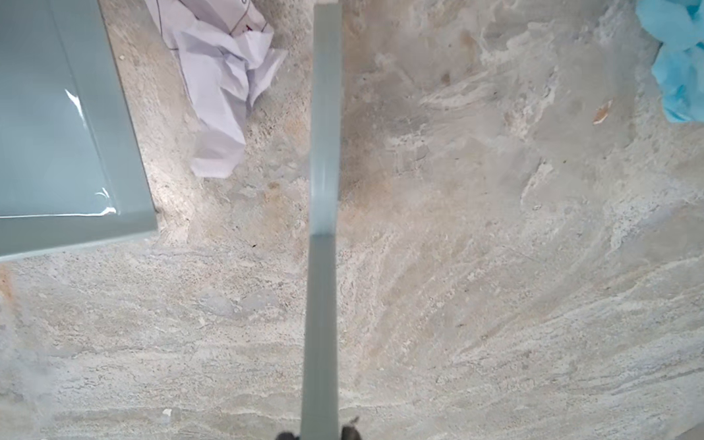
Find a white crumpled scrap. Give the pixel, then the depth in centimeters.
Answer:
[221,66], 16.7 centimeters

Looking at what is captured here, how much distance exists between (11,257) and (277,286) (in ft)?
0.445

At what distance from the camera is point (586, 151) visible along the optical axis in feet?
0.813

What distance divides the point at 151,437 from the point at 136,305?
11.3 centimetres

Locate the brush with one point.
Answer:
(322, 188)

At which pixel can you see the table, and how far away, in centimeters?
[484,292], 28.9 centimeters

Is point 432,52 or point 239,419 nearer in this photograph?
point 432,52

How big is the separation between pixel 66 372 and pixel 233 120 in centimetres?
18.7

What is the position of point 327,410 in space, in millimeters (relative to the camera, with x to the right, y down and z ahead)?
(-5, 34, 87)

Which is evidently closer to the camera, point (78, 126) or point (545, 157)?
point (78, 126)

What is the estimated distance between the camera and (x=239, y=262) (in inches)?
9.35

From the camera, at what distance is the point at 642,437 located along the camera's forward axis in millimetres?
426

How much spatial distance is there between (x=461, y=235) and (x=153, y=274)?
0.171 meters

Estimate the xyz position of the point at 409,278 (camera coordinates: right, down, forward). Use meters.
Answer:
(0.032, 0.033, 0.269)

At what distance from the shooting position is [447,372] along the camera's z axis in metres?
0.323

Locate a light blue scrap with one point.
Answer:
(690, 31)

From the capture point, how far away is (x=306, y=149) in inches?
8.34

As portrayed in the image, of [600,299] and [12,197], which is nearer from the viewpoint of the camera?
[12,197]

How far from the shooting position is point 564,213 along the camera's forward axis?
0.878 feet

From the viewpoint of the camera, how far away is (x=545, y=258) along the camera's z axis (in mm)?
284

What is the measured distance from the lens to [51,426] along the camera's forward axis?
0.271 meters
